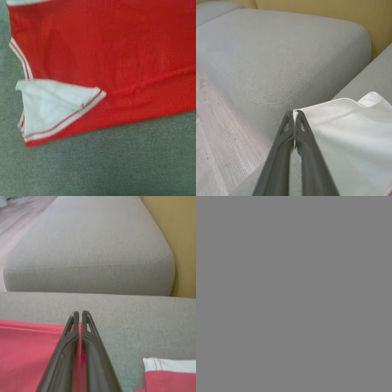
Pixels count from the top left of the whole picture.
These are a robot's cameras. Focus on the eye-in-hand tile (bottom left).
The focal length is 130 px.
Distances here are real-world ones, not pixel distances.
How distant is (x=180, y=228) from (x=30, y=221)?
189.5 cm

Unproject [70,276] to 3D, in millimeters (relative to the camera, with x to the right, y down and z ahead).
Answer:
(-78, -51, 386)

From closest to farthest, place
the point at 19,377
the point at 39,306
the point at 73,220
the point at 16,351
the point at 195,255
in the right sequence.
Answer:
the point at 19,377
the point at 16,351
the point at 39,306
the point at 195,255
the point at 73,220

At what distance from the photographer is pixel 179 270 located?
41.4cm

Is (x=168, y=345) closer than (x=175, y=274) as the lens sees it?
Yes

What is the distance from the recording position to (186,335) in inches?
7.67

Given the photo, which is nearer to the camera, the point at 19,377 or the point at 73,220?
the point at 19,377

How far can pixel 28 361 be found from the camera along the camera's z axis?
0.139 m

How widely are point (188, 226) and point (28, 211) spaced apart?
239.8cm

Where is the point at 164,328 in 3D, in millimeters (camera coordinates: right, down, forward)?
(94, 49, 202)

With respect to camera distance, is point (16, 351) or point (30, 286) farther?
point (30, 286)

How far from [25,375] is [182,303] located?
0.868ft

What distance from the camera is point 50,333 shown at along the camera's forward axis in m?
0.166

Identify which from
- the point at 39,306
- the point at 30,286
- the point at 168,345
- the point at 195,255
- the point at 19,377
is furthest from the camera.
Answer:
the point at 30,286

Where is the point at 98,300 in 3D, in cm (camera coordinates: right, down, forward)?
(0.0, 1.3, 25.4)

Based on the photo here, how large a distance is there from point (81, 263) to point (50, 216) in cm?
39.7

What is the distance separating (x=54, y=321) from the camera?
0.207m

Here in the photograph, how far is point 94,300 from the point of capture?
25.8 centimetres

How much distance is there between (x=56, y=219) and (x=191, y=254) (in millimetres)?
510

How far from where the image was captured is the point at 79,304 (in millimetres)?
244

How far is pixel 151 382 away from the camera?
0.423ft

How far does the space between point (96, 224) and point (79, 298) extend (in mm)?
351

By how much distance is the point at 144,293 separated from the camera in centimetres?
40.6
